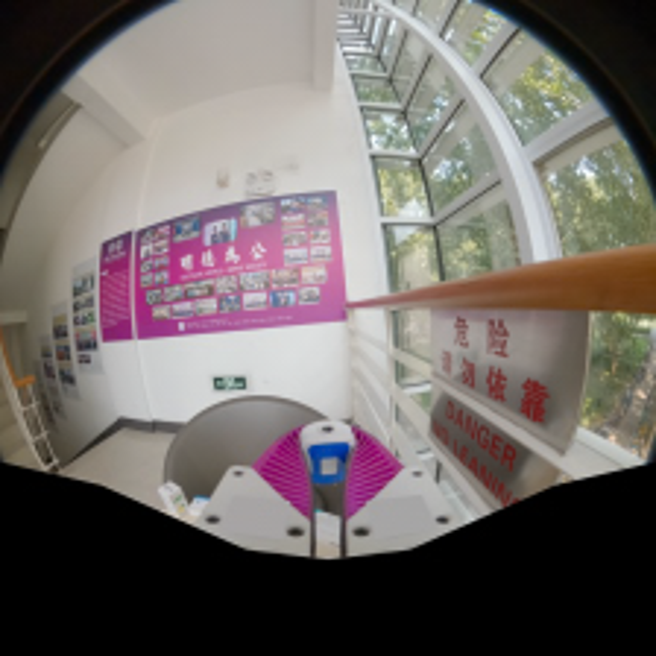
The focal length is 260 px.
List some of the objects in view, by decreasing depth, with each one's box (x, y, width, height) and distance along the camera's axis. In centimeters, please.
green exit sign: [214, 375, 32, 17]; 221.9 cm
purple poster board: [135, 190, 211, 150]; 215.7 cm
grey round bin: [164, 395, 161, 106]; 99.8 cm
white carton: [187, 495, 21, 23]; 40.5 cm

